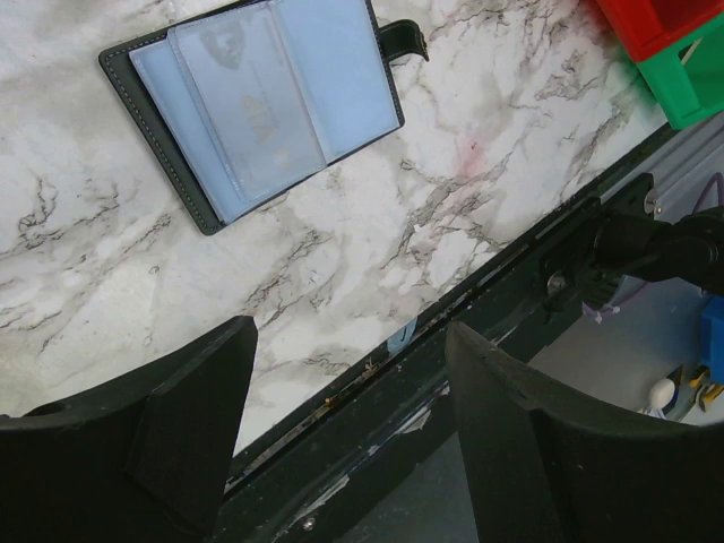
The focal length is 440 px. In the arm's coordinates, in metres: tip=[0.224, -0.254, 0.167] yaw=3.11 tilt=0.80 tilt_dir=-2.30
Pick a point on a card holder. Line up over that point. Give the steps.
Card holder: at (250, 95)
Spot straight below the gripper: (217, 247)
Error right in the picture: about 0.022 m
Error up in the picture: about 0.087 m
Picture right, in the arm's axes = (cos(yaw), sin(yaw)) = (cos(3.11), sin(3.11)) = (-1.000, 0.032)
Picture up, in the arm's axes = (-sin(yaw), cos(yaw)) = (-0.032, -1.000)
Move = error right * picture right + error up * picture up = 0.022 * (-1.000, 0.032) + 0.087 * (-0.032, -1.000) = (-0.025, -0.086) m
Goal = tip + move = (0.224, -0.254) + (-0.025, -0.086) = (0.199, -0.340) m
Distance to move = sqrt((-0.025)^2 + (-0.086)^2) = 0.090 m
Lined up to begin with (within 0.02 m)? 0.090 >= 0.02, so no
